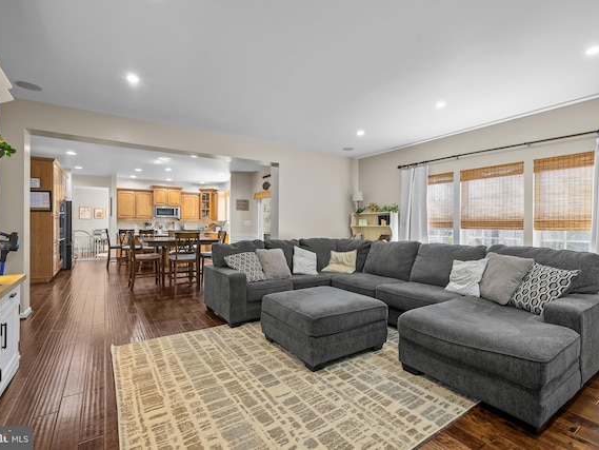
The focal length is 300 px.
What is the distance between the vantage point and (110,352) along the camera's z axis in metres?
2.65

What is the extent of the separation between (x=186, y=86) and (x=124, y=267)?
604cm

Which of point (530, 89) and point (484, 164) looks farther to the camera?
point (484, 164)

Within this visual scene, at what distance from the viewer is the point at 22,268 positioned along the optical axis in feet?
11.6

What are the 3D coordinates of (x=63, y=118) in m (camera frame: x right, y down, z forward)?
(-2.95, -1.33, 3.72)

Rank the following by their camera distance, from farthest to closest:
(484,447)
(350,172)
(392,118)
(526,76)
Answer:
1. (350,172)
2. (392,118)
3. (526,76)
4. (484,447)

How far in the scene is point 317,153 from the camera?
19.9 ft

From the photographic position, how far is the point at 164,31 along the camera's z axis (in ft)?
7.39

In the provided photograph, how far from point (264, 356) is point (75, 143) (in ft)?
18.3

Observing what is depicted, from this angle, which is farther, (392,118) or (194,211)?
(194,211)

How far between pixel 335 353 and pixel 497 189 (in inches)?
143

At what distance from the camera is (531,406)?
5.38 feet

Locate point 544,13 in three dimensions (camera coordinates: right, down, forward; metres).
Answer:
(1.68, -1.45, 2.06)

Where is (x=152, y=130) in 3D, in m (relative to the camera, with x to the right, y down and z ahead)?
(-2.13, -1.37, 4.30)

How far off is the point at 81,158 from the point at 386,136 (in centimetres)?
668

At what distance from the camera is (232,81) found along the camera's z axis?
3.08 meters

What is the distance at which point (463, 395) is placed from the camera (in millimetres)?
2011

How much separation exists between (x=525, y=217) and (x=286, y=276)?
3.34 metres

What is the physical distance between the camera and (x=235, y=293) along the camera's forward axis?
10.8 feet

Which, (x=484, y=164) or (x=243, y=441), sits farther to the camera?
(x=484, y=164)

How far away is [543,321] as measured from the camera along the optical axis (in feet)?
6.98

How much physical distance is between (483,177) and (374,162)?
217 centimetres

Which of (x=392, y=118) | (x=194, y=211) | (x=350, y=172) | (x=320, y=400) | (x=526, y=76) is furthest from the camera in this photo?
(x=194, y=211)
